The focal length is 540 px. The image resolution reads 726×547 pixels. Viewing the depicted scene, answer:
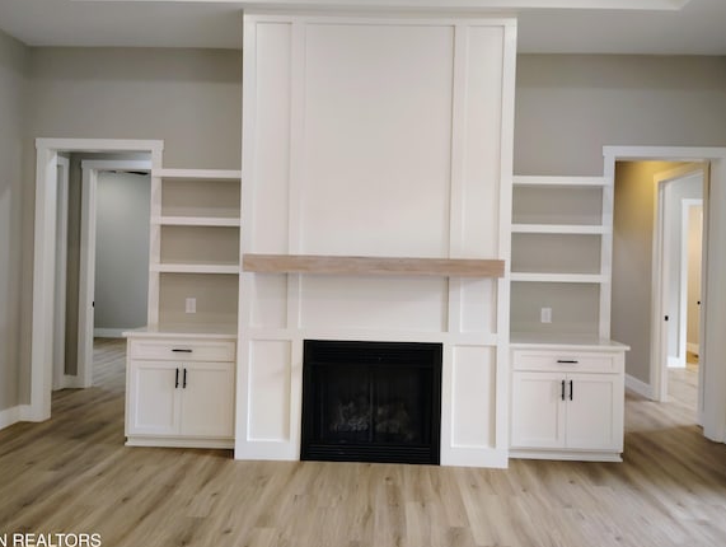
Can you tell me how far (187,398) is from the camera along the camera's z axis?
12.4 feet

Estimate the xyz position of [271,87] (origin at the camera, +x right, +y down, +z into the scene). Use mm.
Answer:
(-610, -1244, 3593)

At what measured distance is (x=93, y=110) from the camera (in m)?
4.32

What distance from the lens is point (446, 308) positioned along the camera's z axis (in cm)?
358

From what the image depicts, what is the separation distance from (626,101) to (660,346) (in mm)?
2505

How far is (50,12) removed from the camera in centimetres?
371

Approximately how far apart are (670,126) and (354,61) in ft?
8.27

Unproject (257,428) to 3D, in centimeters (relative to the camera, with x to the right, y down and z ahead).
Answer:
(-70, 102, 363)

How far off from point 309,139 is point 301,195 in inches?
14.8

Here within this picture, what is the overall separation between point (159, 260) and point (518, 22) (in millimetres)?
3138

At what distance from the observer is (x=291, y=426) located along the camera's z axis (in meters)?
3.59

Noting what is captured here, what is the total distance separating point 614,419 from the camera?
3627 mm

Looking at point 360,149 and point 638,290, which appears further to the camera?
point 638,290

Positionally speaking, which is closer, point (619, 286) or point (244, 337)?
point (244, 337)

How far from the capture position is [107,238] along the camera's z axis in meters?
8.88

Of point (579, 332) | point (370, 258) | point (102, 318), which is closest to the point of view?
point (370, 258)

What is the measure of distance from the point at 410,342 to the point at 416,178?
3.57 ft

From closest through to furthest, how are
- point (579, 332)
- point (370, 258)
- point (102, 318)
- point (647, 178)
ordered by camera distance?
point (370, 258) → point (579, 332) → point (647, 178) → point (102, 318)

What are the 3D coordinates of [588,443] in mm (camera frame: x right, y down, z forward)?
(1530, 1152, 3646)

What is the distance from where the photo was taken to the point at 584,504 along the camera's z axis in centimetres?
302

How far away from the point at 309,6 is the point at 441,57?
92 centimetres

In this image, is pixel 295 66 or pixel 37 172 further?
pixel 37 172

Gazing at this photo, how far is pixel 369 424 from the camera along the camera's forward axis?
143 inches
